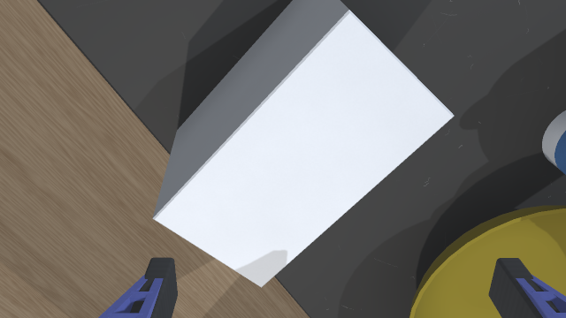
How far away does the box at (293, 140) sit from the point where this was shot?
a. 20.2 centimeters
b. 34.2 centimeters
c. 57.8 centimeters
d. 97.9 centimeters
a. 20.2 centimeters
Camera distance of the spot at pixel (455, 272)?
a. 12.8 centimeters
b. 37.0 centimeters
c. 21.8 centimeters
b. 37.0 centimeters
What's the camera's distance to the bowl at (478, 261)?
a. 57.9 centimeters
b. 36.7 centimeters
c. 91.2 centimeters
b. 36.7 centimeters
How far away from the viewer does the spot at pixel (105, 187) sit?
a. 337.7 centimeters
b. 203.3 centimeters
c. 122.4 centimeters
c. 122.4 centimeters
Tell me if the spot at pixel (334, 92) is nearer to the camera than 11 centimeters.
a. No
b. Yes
a. No
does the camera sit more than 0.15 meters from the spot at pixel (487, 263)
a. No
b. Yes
b. Yes
